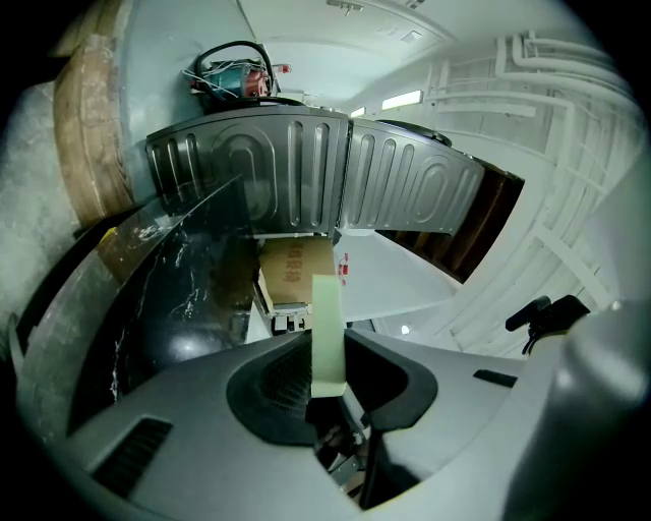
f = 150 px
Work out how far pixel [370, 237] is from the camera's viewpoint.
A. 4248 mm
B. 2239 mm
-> B
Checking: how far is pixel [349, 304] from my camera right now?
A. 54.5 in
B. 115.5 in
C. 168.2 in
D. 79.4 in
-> A
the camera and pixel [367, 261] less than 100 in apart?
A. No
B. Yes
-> B
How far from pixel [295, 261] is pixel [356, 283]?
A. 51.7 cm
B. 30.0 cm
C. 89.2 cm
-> C
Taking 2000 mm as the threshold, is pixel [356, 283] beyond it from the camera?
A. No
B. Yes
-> A
